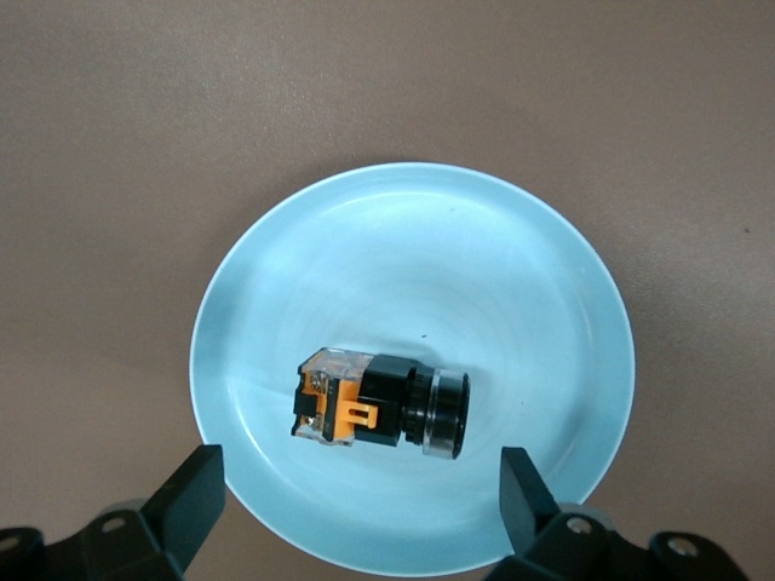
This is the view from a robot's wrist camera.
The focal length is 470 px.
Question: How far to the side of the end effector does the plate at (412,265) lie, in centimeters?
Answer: right by 1.9

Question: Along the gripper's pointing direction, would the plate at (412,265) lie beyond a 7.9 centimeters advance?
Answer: no

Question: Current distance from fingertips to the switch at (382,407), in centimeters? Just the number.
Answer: 2.6

